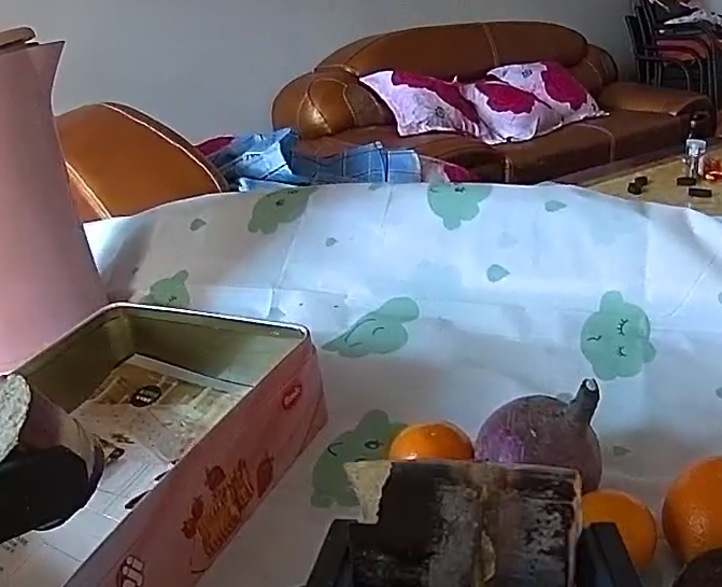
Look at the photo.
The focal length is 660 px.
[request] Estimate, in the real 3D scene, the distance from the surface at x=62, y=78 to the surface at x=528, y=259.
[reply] 236.7 cm.
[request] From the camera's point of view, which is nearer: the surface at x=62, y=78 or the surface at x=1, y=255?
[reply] The surface at x=1, y=255.
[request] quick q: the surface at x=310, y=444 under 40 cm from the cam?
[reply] Yes.
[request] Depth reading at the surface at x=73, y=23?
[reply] 220.2 cm.
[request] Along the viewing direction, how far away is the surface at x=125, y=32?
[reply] 233.7 cm.
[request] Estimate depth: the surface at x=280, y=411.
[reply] 28.9 cm.
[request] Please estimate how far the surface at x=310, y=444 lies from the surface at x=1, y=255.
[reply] 25.0 cm.
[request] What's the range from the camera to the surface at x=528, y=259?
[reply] 40.5 cm.
